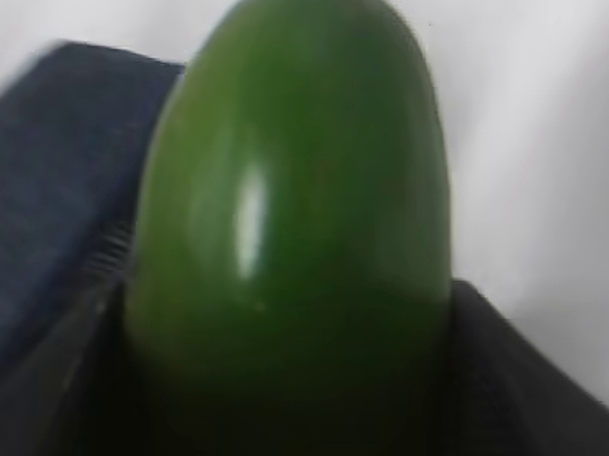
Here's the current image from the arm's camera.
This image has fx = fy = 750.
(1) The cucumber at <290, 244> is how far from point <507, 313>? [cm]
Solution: Approximately 25.7 cm
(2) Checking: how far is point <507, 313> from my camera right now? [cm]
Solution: Approximately 32.5 cm
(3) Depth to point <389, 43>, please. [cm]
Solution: Approximately 9.2 cm
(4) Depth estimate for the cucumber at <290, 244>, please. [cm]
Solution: Approximately 8.6 cm
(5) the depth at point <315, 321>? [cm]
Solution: Approximately 8.9 cm
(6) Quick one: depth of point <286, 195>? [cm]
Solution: Approximately 8.5 cm
